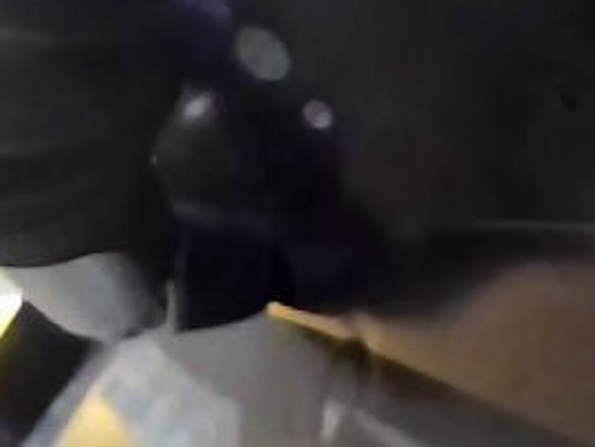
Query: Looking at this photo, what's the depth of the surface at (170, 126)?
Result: 72 mm
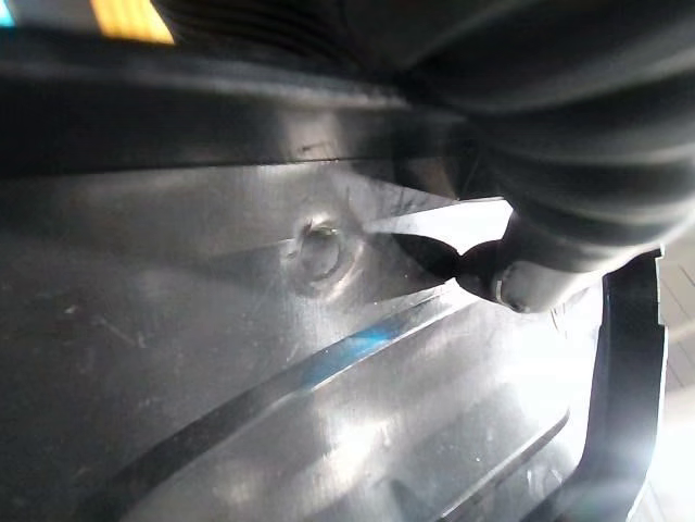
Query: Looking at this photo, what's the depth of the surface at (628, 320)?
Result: 153 mm
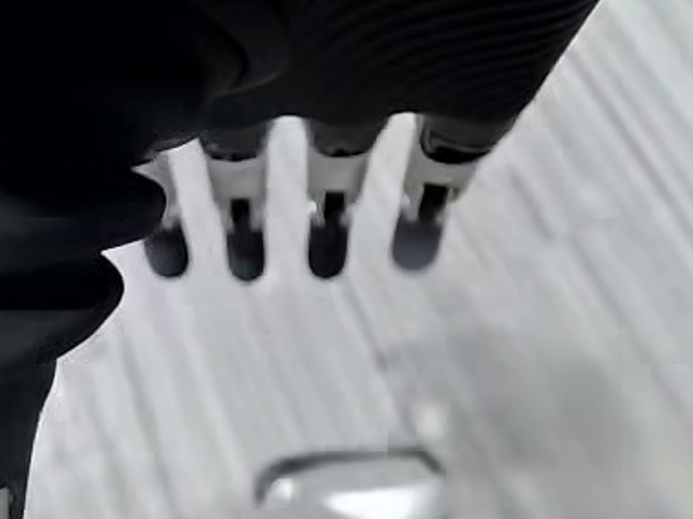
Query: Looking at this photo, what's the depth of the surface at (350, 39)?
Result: 69 mm
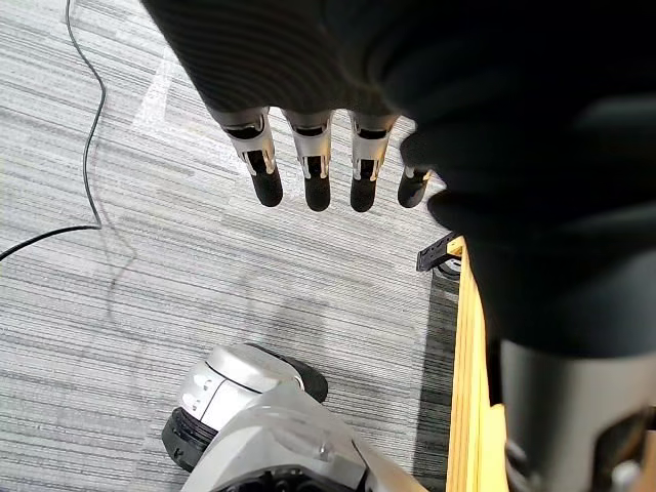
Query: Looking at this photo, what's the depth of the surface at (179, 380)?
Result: 526 mm
